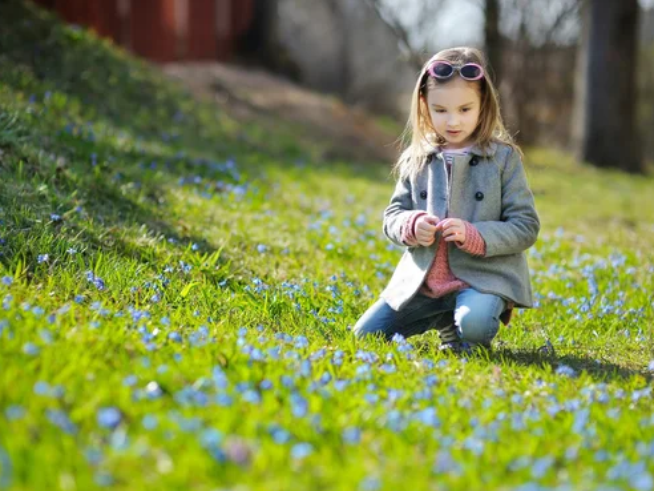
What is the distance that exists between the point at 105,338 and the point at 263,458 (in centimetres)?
106

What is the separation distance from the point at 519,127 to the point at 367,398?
1703cm

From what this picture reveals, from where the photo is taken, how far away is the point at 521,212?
3834 millimetres

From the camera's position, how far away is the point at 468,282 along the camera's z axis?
3.80 metres

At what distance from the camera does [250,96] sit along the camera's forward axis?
13141 mm

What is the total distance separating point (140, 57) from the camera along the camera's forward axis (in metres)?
12.4

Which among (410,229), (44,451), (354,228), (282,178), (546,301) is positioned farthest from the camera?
(282,178)

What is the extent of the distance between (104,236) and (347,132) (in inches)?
361

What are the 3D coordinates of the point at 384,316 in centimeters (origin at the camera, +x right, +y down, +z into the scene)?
(30, 37, 396)

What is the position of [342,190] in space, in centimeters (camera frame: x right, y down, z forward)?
(18, -64, 889)

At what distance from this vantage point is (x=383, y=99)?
1963cm

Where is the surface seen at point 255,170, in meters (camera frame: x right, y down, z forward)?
(-0.81, -0.85, 8.68)

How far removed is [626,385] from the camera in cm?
320

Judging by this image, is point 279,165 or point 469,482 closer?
point 469,482

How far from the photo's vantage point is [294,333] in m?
3.91

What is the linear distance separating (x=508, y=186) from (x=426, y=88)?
2.17 ft

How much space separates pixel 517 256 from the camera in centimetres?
394

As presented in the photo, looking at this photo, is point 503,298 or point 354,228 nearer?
point 503,298

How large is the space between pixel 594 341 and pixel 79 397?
9.28 ft

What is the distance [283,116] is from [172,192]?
6.62 metres

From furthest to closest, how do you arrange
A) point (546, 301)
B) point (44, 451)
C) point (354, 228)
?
point (354, 228)
point (546, 301)
point (44, 451)

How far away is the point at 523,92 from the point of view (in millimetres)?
18988

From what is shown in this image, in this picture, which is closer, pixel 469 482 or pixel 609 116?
pixel 469 482
